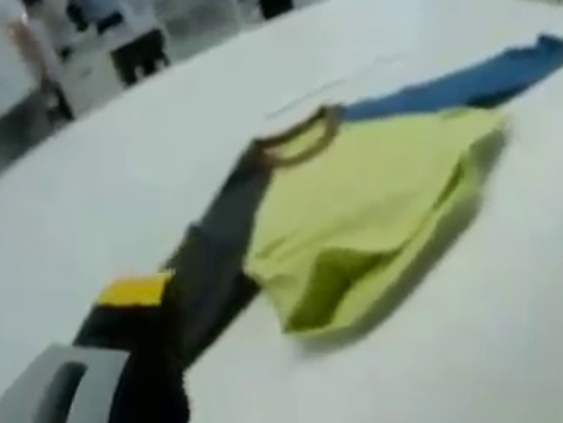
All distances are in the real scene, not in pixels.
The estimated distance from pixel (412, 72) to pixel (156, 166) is 18 in.
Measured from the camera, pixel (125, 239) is 18 in away.
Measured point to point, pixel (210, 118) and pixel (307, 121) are 9 in apart.
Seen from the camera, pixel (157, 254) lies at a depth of 17 in.
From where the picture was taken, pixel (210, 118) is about 25 in away.
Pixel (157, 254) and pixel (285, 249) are 7 in apart.
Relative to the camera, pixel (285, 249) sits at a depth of 14 in.
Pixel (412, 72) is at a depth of 21 in.
